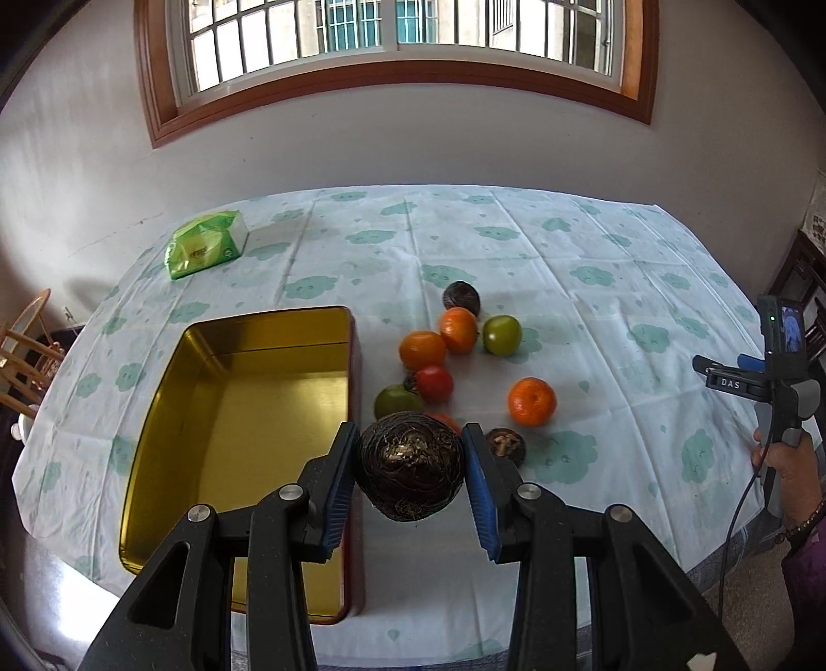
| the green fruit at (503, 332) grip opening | 34 millimeters |
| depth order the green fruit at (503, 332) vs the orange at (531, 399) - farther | the green fruit |
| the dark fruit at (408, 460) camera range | 98 millimeters |
